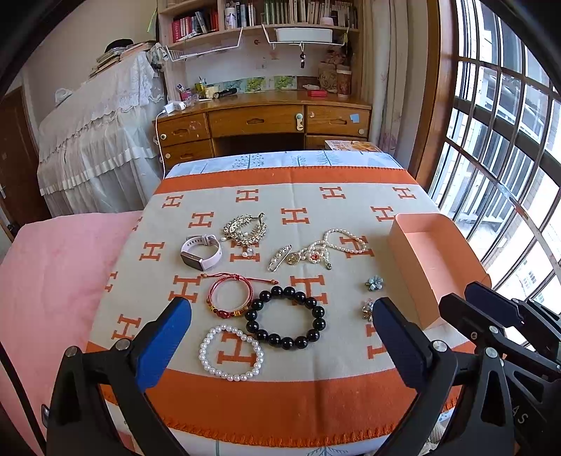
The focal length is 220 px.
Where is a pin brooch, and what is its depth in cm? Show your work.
Location: (279, 256)
Endpoints: (268, 270), (289, 244)
Apparent span = sqrt((289 - 268)^2 + (270 - 244)^2) = 33 px
Real span: about 5.1 cm
Distance = focal length * real span / apparent span = 220 * 5.1 / 33 = 34.0 cm
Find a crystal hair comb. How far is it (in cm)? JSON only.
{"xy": [245, 228], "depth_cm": 36.5}
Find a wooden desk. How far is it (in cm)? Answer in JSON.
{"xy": [263, 121], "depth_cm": 97.1}
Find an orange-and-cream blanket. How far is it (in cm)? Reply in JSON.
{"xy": [315, 403], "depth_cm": 17.5}
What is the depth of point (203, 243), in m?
0.341
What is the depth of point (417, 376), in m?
0.056
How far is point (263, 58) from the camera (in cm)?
110.0
